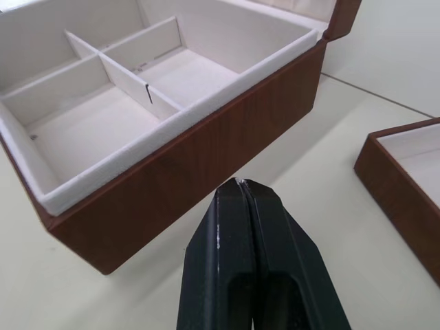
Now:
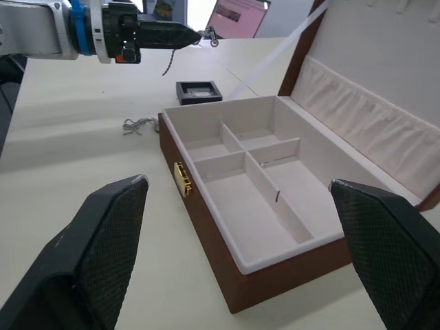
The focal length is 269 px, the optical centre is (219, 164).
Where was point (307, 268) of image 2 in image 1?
[192, 169]
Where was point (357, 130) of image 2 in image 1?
out of view
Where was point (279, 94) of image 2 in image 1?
out of view
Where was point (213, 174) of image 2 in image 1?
[67, 102]
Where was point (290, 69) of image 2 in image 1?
out of view
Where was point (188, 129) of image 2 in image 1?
[18, 56]
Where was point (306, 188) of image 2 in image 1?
[199, 77]
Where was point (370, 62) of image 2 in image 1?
out of view
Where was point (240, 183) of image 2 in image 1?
[108, 101]
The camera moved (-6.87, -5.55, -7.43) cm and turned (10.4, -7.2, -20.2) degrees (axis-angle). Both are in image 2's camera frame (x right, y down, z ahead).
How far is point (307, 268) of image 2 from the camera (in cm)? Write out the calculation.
Match in image 1: (192, 169)
Lens distortion: small
Without the rotation = (192, 169) rotated by (-10.4, 7.2, 20.2) degrees = (216, 214)
Shift in x = 216 − 307 = -91 px
Pixels from centre = 216 − 219 = -3 px
Depth = (focal length × move right − pixels from centre × move ahead) / shift = (269 × (-6.87) − (-3) × (-7.43)) / (-91) = (-1848.03 − 22.29) / (-91) = -1870.32 / (-91) = 20.6 cm
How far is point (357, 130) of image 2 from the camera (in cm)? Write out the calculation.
Match in image 1: out of view, so can't triangulate
Estimated depth ≈ 28.9 cm
